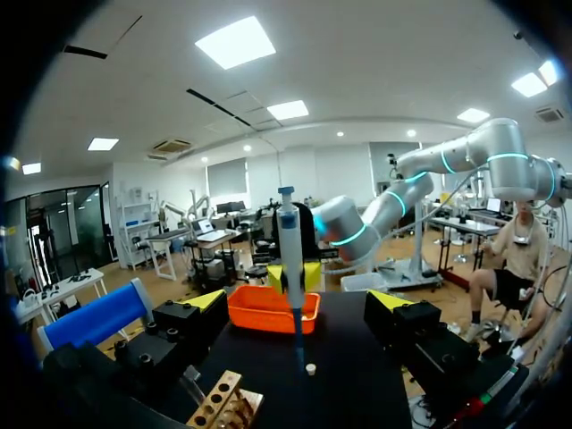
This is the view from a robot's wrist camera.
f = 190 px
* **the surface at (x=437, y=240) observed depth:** 10.8 feet
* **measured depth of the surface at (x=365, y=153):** 16.0 feet
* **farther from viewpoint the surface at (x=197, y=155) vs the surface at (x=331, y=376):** the surface at (x=197, y=155)
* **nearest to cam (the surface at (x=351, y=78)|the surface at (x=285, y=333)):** the surface at (x=285, y=333)
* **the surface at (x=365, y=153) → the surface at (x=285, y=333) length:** 17.6 feet
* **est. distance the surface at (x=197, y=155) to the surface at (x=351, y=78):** 13.3 feet
